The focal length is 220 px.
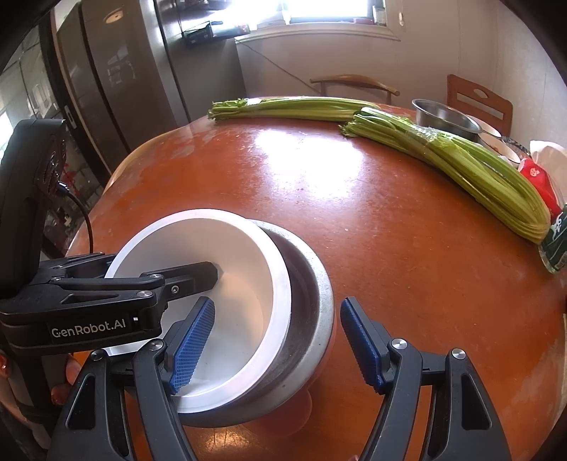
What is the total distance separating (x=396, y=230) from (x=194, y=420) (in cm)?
23.7

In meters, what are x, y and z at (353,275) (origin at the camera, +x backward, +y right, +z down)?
(-0.189, 0.067, 0.030)

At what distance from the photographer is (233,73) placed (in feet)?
3.124

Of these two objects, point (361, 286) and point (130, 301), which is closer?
point (130, 301)

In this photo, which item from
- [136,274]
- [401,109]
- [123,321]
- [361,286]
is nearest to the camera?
[123,321]

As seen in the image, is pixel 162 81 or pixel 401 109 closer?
pixel 401 109

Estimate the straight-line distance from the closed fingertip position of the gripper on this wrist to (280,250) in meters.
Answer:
0.032

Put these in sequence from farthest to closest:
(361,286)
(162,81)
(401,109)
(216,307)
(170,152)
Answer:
(162,81)
(401,109)
(170,152)
(361,286)
(216,307)

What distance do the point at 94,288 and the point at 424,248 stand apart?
10.57 inches

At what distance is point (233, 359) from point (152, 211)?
0.879ft

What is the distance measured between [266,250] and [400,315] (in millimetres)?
134

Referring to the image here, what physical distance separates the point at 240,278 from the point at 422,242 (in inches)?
7.45

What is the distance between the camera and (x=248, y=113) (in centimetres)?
45.2

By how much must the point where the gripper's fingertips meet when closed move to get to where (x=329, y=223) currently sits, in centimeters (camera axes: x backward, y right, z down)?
(-10.1, 5.1, -5.7)

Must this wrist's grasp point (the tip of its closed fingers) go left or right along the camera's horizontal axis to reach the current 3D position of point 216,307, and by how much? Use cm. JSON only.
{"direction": "left", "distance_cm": 4.2}

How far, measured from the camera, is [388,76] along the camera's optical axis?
0.812 m

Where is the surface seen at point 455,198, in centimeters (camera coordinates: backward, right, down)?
(-23.0, 24.8, -6.2)

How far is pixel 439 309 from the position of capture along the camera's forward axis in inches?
6.01

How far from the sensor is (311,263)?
12.0 cm

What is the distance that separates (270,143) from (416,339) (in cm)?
36.0

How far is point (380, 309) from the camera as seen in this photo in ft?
0.542

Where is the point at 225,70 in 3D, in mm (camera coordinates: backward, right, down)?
(-882, -291, -924)

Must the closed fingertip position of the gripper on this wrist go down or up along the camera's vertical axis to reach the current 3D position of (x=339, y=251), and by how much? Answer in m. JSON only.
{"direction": "up", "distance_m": 0.028}

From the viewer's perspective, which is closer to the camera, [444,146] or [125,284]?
[125,284]

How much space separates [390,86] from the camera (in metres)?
0.850

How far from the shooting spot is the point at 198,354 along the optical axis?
0.085m

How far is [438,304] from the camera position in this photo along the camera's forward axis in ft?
0.510
